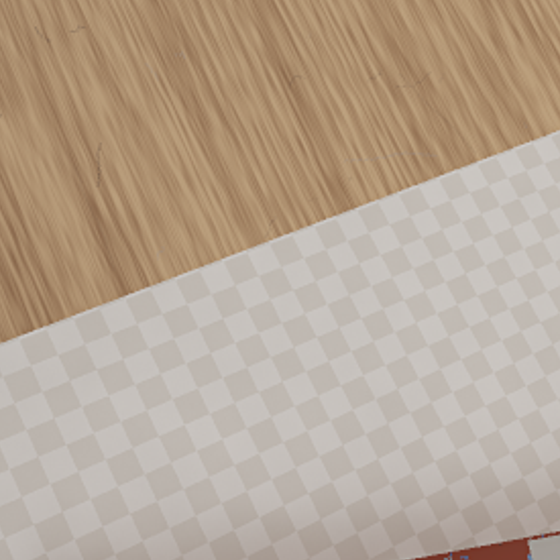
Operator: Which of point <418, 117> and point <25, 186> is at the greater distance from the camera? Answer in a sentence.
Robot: I think point <418, 117>.
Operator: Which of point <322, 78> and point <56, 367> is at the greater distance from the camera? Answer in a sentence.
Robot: I think point <322, 78>.
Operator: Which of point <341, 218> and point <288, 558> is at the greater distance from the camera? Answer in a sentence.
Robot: I think point <341, 218>.
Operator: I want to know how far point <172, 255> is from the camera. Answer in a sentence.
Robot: The depth is 30.7 cm.
